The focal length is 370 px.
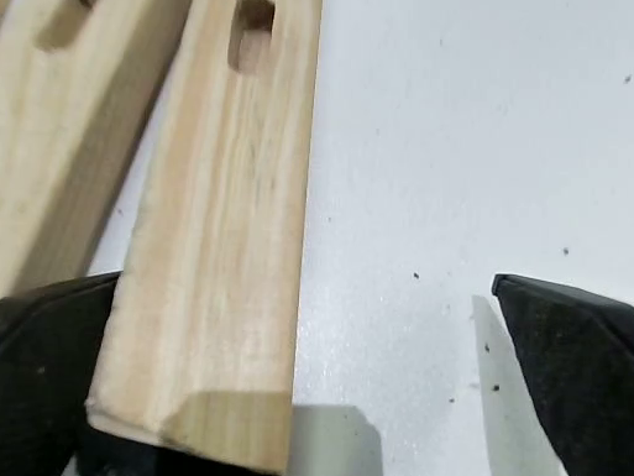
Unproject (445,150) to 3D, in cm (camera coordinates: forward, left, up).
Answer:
(12.5, -4.2, 2.9)

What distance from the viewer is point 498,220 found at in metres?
0.117

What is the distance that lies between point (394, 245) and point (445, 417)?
48 millimetres

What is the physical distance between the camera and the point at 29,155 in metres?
0.094

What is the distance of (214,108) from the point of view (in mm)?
102

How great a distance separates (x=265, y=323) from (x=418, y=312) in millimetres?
47

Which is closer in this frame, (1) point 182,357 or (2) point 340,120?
(1) point 182,357

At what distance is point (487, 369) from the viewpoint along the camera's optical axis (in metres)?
0.100

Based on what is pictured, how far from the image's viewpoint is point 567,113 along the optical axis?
13.6 centimetres

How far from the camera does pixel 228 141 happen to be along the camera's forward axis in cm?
9.9

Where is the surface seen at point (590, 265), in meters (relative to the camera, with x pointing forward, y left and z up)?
(0.113, -0.083, -0.008)

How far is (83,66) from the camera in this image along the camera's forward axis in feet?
0.348

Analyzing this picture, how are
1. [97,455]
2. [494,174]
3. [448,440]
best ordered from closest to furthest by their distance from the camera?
[97,455]
[448,440]
[494,174]

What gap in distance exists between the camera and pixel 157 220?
0.088m

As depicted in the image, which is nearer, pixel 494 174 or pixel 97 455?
pixel 97 455

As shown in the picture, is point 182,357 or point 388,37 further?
point 388,37

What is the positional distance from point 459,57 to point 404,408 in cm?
12.3

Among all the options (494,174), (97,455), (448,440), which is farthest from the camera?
(494,174)

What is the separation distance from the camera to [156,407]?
2.81 inches

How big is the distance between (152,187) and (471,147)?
0.099 m

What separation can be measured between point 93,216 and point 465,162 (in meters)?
0.113

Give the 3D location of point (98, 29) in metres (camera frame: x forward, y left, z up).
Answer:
(0.111, 0.063, 0.060)

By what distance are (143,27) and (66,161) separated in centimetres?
5.0
